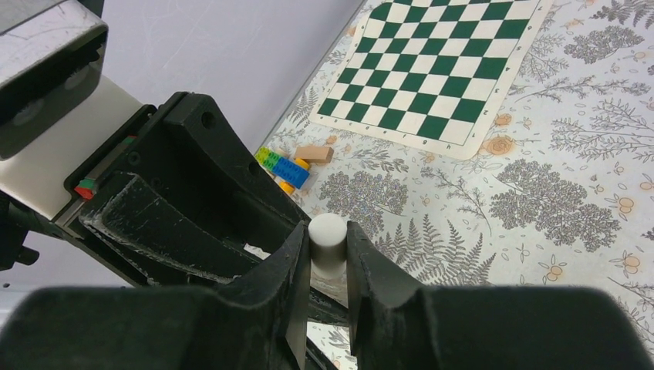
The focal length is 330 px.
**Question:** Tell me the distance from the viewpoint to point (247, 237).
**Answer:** 7.5 inches.

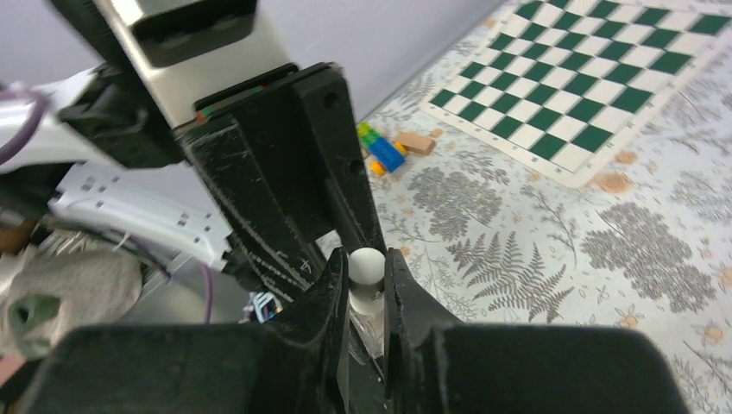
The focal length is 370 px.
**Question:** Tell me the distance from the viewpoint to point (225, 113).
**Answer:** 5.8 inches.

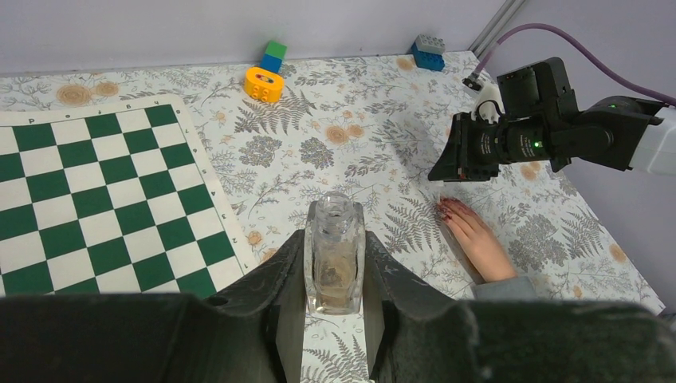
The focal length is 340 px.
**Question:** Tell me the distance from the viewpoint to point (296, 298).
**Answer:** 3.8 inches.

